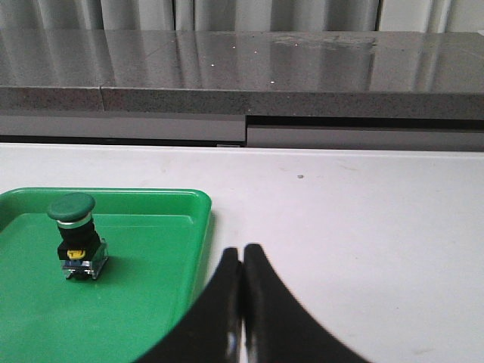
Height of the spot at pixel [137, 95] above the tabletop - 3.4in.
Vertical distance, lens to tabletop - 10.3in.
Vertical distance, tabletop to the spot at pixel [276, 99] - 3.3in.
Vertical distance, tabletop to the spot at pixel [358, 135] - 0.8in.
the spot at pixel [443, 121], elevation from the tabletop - 1.7in.
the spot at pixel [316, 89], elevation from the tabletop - 3.7in.
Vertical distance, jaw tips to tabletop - 6.9in.
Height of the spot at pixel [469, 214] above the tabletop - 0.0in.
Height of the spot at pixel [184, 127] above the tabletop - 1.2in.
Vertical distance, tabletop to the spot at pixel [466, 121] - 1.7in.
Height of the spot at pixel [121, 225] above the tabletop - 0.0in.
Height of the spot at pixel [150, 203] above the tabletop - 0.6in.
